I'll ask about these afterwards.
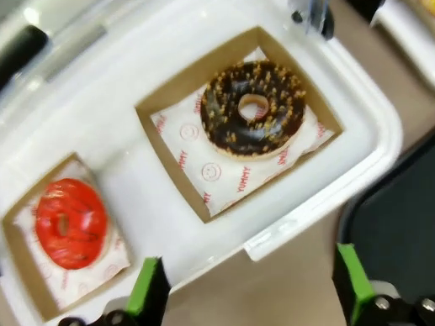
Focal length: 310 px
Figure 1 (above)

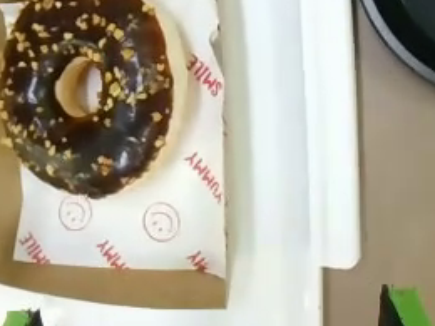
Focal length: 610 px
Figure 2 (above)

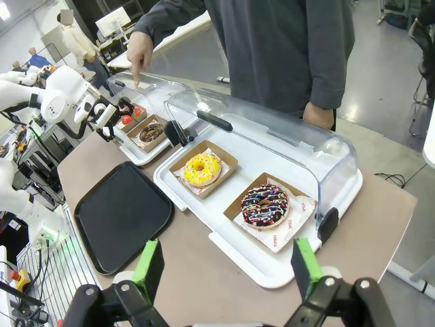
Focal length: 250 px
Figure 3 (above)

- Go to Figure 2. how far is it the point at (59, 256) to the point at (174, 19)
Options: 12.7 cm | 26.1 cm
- 12.7 cm
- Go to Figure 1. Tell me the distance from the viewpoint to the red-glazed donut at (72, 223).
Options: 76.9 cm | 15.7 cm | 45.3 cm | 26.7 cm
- 26.7 cm
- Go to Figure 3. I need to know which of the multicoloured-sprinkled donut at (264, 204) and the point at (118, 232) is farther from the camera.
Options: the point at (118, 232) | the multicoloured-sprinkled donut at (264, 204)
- the point at (118, 232)
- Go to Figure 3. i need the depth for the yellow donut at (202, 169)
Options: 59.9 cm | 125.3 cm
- 59.9 cm
